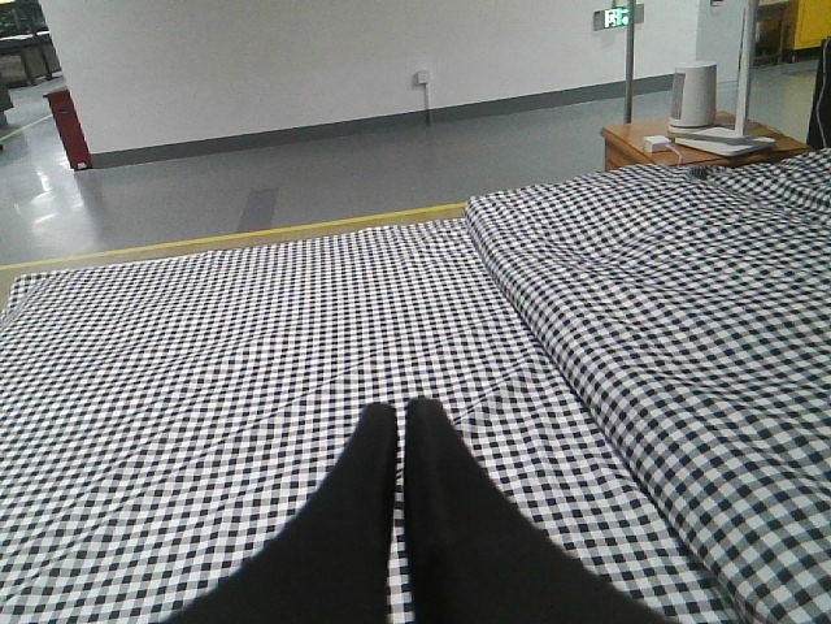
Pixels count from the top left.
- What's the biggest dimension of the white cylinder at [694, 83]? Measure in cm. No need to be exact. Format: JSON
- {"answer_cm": 18}
